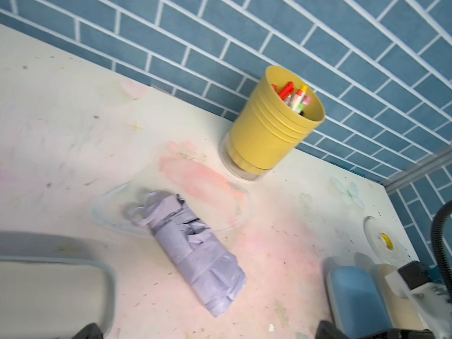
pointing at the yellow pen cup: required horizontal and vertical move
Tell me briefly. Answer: About 9.7cm to the right and 3.1cm up.
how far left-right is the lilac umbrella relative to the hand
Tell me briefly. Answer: Probably 1.8cm to the left.
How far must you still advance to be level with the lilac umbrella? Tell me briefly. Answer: 15.0cm forward.
